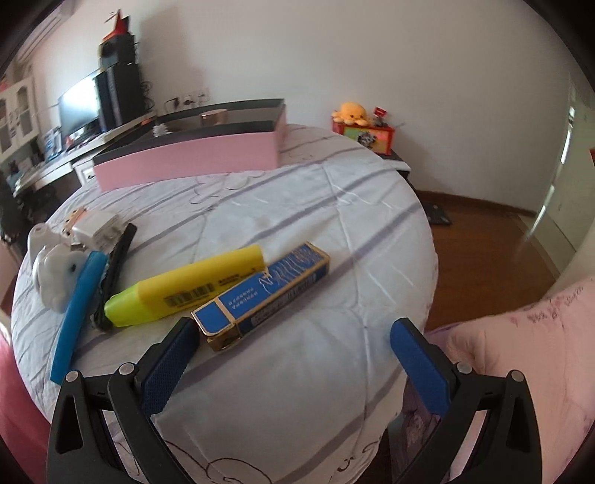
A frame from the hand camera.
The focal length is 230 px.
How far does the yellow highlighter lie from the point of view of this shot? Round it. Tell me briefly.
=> Around 11 centimetres.
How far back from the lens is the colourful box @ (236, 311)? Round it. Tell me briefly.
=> The colourful box @ (236, 311) sits about 10 centimetres away.
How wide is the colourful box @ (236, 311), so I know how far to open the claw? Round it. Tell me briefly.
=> Somewhere near 2 centimetres.
